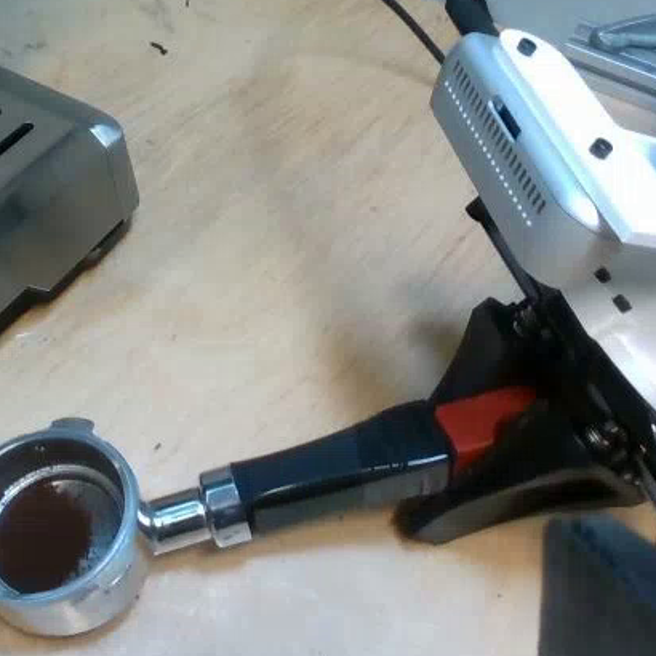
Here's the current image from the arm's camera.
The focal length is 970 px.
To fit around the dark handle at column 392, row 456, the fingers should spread 1 inch.
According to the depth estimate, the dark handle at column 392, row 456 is 12 inches from the camera.
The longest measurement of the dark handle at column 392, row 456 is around 3 inches.
